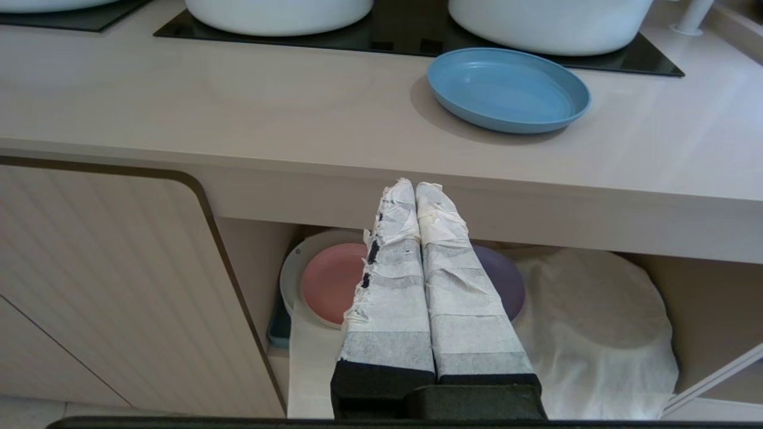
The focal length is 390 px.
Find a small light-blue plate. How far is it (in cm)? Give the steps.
Position in the image: (509, 91)
Edges: (427, 74), (587, 107)
Size in the image = sqrt((587 - 427)^2 + (107 - 74)^2) = 163 px
Physical size: about 19.1 cm
Depth = focal length * physical size / size in the image = 390 * 19.1 / 163 = 45.7 cm
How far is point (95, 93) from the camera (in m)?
0.45
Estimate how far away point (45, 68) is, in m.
0.48
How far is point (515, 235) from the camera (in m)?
0.43
